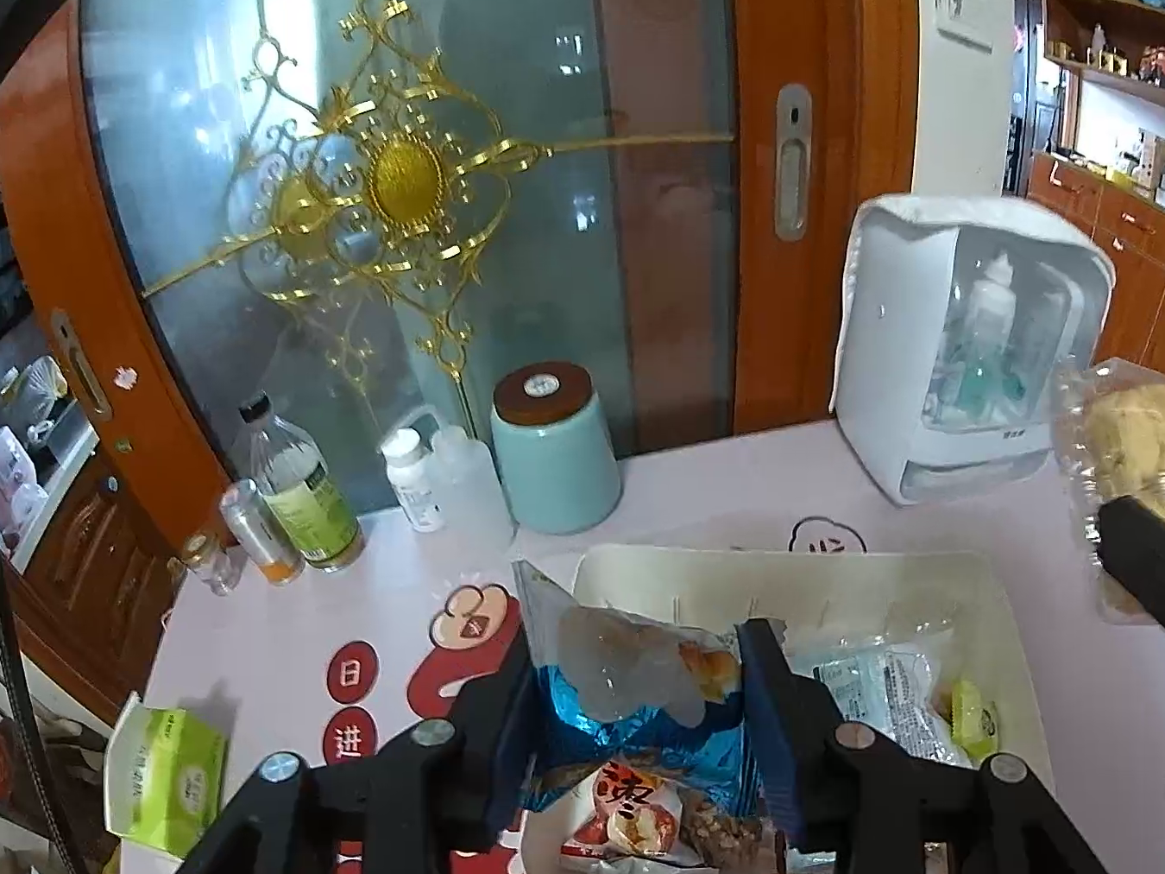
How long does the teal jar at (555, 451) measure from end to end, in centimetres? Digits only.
16.2
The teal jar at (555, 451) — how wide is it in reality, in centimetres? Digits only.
10.2
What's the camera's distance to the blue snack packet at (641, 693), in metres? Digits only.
0.091
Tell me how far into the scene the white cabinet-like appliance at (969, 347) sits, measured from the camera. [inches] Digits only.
15.3
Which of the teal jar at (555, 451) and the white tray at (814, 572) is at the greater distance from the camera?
teal jar
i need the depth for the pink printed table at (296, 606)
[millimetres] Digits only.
454
